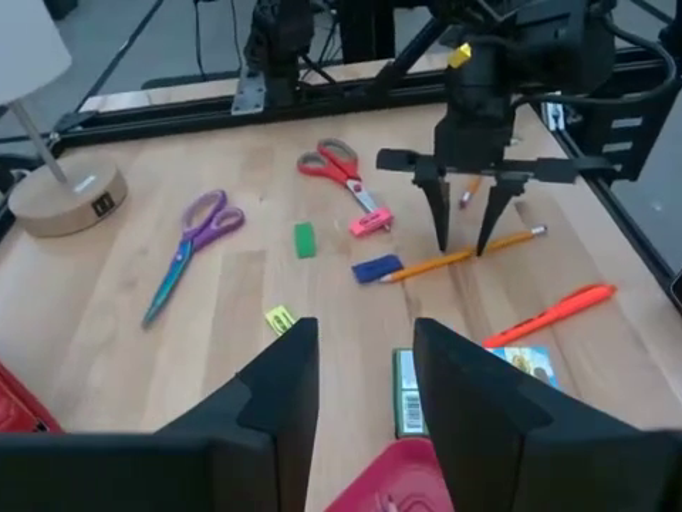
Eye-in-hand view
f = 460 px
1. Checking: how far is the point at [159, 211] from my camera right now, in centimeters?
about 57.7 cm
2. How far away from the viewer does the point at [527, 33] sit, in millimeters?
about 369 mm
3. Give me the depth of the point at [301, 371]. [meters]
about 0.077 m
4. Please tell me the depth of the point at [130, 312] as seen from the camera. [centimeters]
about 46.0 cm
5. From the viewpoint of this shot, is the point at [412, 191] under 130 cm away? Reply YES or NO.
YES
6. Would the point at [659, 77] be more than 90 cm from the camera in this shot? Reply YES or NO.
NO
